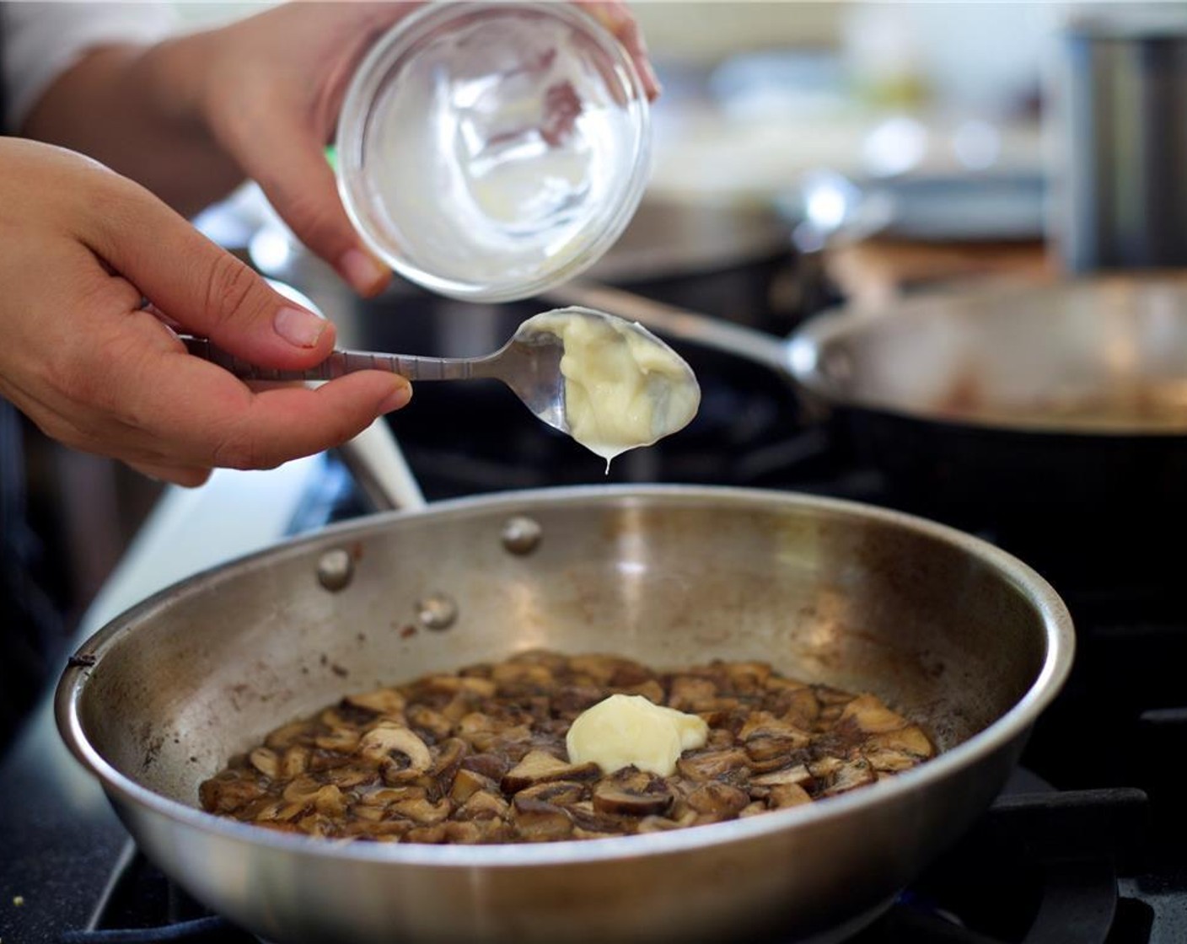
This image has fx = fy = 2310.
### Figure out the length of the browned mushroom at x=545, y=771. (in centimetres)
Around 2.5 centimetres long.

### how long the pan rim at x=589, y=848 in real life
(in centimetres)
Around 23.3 centimetres, longest side.

### Do you think the pan rim at x=589, y=848 or the metal spoon at x=505, y=363 is closer to the camera?
The pan rim.

### Distance, the browned mushroom at x=545, y=771 to the pan rim at x=589, y=848? (in centimetres)
The distance is about 12.5 centimetres.

